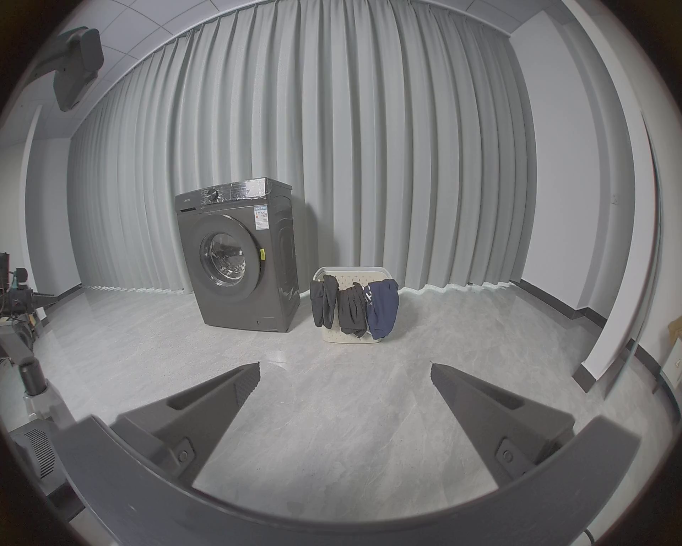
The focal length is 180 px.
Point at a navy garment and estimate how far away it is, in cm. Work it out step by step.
Pixel: (382, 298)
Edges: (366, 310), (397, 307)
Span in pixels = √((397 - 366)² + (310 - 307)²) = 31 px
Real span ≈ 14.0 cm
Distance from the camera = focal length × real span / span in pixels = 180 × 14.0 / 31 = 81.3 cm
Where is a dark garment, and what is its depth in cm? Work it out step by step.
Pixel: (351, 298)
Edges: (350, 287), (353, 333)
Span in pixels = √((353 - 350)² + (333 - 287)²) = 46 px
Real span ≈ 21.7 cm
Distance from the camera = focal length × real span / span in pixels = 180 × 21.7 / 46 = 84.9 cm
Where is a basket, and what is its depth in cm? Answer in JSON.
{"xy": [346, 276], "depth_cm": 107.2}
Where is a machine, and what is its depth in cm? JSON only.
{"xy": [238, 226], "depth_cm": 76.6}
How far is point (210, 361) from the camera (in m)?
0.761
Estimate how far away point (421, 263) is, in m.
1.394
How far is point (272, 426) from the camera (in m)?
0.505
